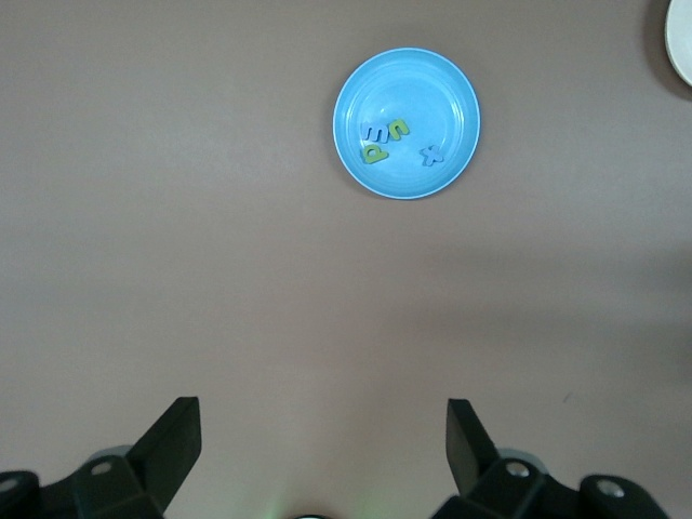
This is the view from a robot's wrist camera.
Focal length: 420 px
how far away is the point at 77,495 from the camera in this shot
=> Roughly 0.096 m
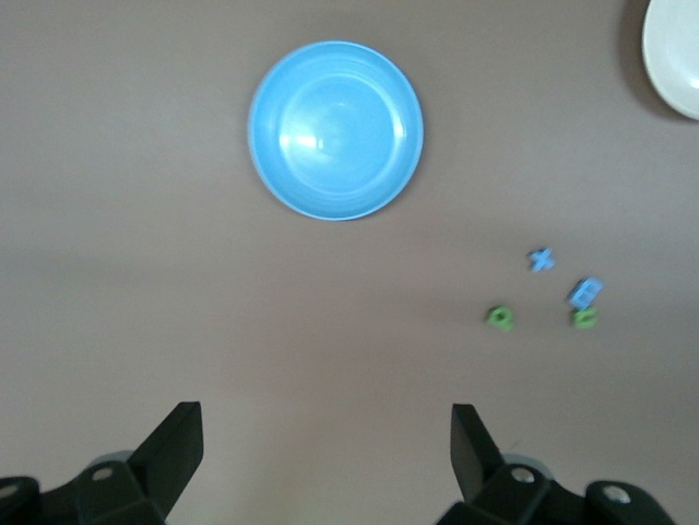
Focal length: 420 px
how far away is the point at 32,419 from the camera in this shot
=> Roughly 0.602 m
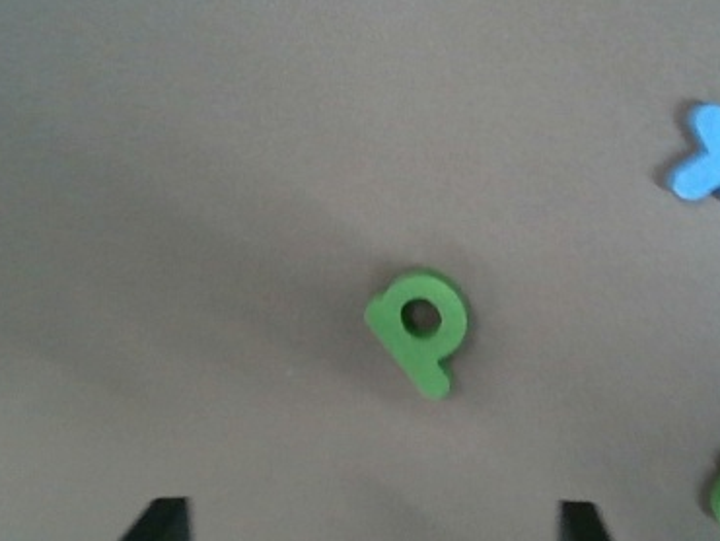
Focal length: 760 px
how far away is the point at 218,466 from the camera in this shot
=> Roughly 0.227 m
